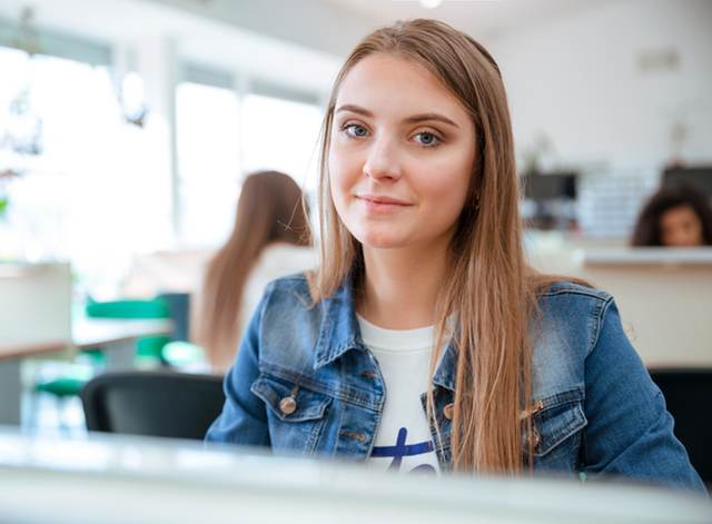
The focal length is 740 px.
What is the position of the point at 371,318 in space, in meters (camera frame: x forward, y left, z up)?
(1.16, -0.02, -0.09)

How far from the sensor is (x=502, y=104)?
1.09 metres

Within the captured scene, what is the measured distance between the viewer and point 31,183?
571 cm

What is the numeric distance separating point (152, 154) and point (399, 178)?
5.81 meters

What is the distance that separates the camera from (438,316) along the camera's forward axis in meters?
1.10

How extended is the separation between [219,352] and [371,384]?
136 cm

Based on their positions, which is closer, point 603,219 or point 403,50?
point 403,50

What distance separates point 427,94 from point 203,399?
0.72 m

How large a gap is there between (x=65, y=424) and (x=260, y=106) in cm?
446

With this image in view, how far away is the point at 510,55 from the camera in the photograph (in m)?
9.48

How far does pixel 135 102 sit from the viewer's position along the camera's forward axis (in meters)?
3.99

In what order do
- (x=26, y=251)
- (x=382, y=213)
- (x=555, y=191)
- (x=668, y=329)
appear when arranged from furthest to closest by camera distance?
(x=555, y=191), (x=26, y=251), (x=668, y=329), (x=382, y=213)

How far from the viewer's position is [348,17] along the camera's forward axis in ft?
26.0

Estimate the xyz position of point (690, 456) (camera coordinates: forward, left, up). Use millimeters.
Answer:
(1460, -661, -385)

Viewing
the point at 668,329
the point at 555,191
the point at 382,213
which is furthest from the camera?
the point at 555,191

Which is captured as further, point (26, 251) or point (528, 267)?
point (26, 251)

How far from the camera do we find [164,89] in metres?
6.45

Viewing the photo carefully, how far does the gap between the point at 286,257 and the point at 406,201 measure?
56.0 inches

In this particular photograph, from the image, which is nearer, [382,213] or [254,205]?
[382,213]

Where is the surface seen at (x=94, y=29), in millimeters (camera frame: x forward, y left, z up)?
(6105, 2167, 1924)

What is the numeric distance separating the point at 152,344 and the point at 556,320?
3.28 m

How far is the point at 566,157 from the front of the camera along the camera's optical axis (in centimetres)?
899

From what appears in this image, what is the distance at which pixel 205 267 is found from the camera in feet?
8.15
